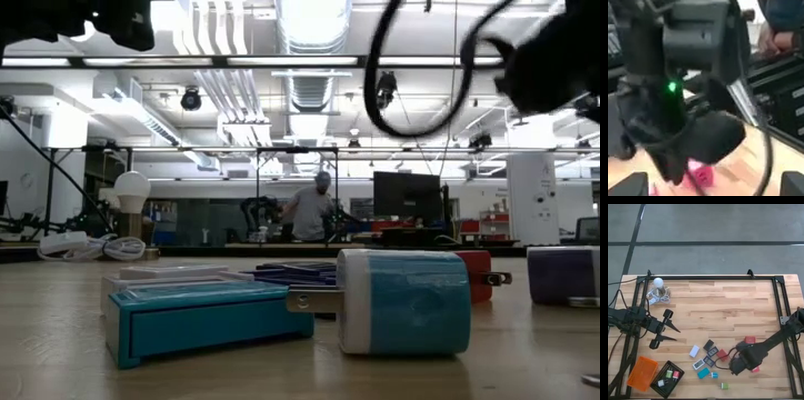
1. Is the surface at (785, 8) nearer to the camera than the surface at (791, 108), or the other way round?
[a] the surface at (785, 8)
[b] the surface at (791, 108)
b
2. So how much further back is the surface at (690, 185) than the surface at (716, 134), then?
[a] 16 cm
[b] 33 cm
a
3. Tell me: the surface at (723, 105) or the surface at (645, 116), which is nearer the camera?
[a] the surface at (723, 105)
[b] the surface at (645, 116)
b
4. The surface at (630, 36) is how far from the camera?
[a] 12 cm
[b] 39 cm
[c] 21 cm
b
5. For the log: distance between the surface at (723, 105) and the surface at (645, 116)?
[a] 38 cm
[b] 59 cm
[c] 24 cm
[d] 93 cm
a
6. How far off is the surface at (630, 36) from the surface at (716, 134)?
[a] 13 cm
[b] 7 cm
a
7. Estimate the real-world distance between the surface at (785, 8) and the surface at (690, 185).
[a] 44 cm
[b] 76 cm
b
